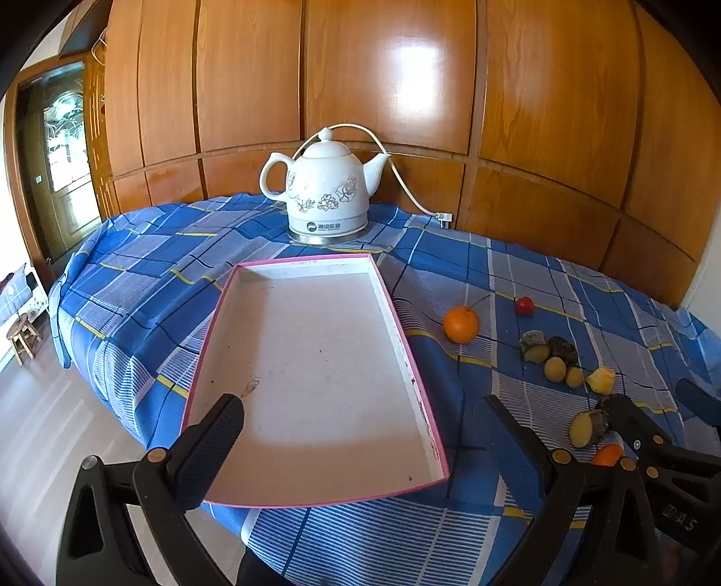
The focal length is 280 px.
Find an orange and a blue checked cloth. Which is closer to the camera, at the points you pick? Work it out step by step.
Orange: at (462, 324), depth ≈ 27.2 cm
Blue checked cloth: at (134, 299), depth ≈ 33.2 cm
Depths: 27.2 < 33.2
Closer: orange
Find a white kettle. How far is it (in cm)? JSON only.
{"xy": [329, 188], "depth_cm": 40.0}
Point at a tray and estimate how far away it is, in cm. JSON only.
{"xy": [306, 338], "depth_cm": 28.1}
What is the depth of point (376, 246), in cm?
42.9
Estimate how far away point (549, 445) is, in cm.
18.5
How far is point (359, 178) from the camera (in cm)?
41.6
